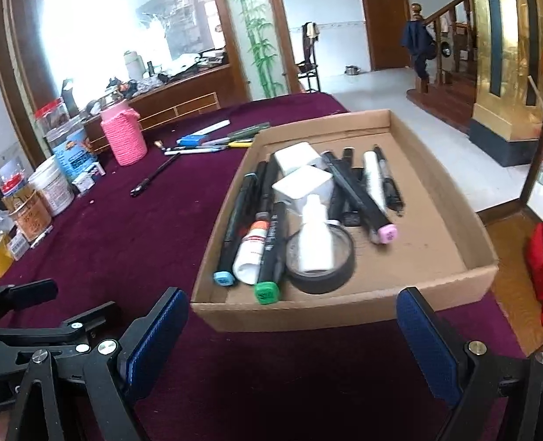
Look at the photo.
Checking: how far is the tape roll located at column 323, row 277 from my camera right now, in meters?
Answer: It's 0.183 meters away.
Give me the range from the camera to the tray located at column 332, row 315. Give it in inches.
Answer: 6.1 inches.
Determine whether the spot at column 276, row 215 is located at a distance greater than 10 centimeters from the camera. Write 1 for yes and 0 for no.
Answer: 1
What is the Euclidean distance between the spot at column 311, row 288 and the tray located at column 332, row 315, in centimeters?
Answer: Straight line: 3.6 centimeters.
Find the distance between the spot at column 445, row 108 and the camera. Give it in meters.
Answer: Roughly 2.094 meters.
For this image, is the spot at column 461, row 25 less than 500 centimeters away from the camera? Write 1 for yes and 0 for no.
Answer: 1
